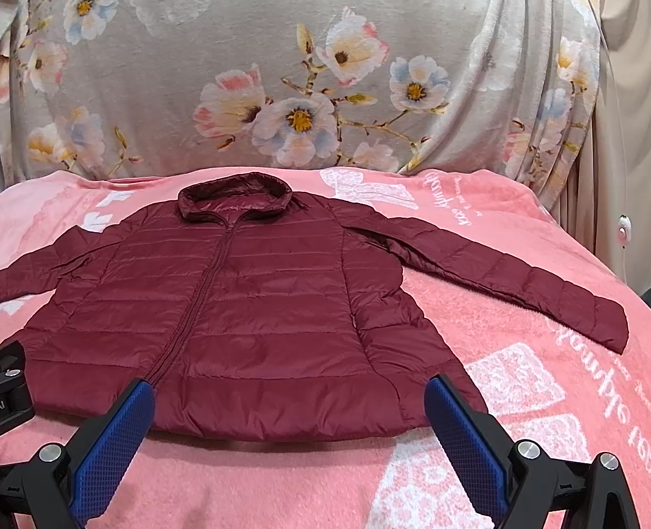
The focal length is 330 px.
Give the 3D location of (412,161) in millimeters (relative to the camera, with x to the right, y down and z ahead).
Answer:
(240, -282, 863)

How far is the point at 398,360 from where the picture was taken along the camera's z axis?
0.289 m

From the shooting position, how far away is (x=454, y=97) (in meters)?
0.754

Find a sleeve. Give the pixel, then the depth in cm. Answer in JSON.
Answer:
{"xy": [520, 288], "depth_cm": 42.4}

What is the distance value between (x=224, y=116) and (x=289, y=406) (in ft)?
2.362

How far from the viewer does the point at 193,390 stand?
0.233 m

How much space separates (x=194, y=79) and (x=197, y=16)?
0.160 m

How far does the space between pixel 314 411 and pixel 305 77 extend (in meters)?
0.737

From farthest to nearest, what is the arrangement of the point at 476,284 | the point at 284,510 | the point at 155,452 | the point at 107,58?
the point at 107,58, the point at 476,284, the point at 155,452, the point at 284,510

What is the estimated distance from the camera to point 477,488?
67mm

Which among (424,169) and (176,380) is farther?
(424,169)

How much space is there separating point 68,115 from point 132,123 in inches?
8.10

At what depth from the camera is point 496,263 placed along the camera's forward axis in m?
0.492

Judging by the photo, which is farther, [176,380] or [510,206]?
[510,206]

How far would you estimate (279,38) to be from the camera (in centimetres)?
63.5

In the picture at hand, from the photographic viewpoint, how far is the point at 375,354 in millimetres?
299

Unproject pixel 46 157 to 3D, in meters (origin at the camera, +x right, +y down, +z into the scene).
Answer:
(-0.788, -0.334, 0.676)

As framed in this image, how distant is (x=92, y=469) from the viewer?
5.5 cm
